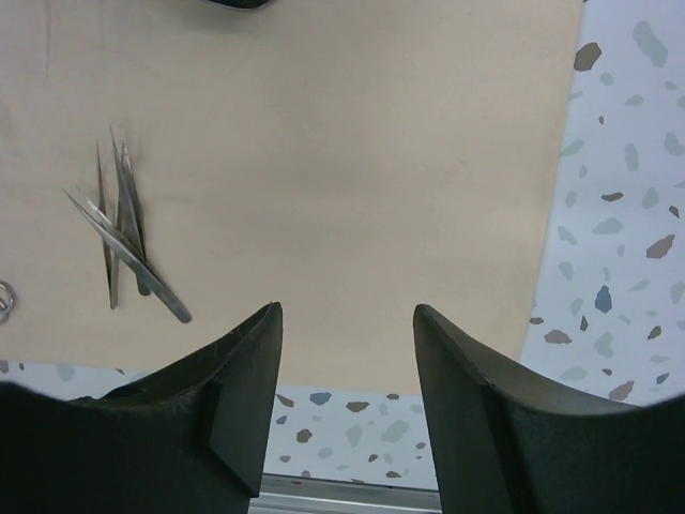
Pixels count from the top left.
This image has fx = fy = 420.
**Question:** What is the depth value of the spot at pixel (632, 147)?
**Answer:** Its depth is about 286 mm.

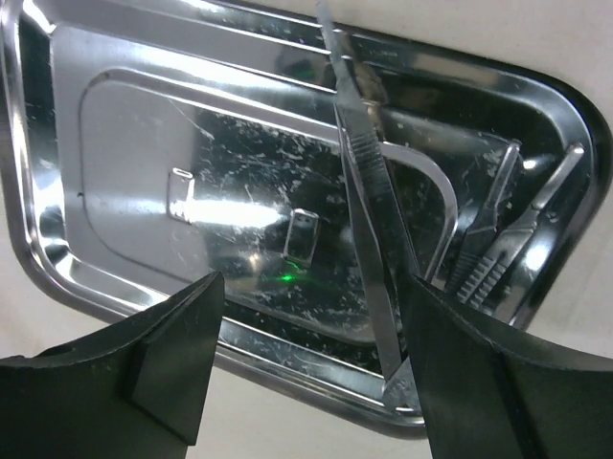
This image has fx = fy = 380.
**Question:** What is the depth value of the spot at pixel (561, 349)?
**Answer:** Its depth is about 74 mm.

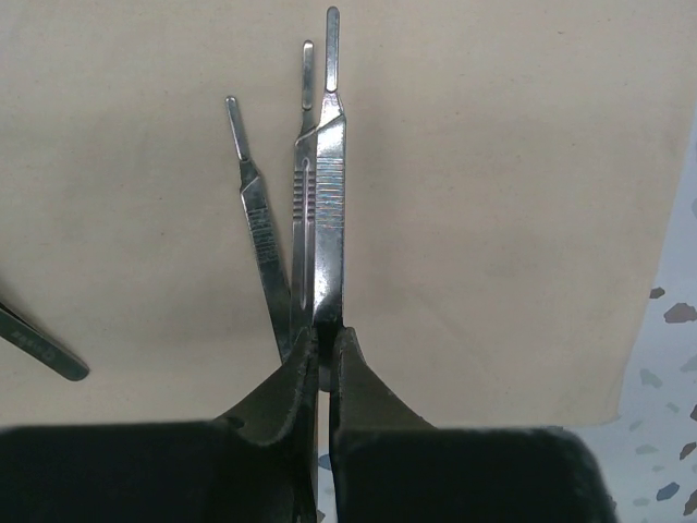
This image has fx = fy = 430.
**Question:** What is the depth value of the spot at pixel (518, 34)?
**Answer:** Its depth is about 165 mm.

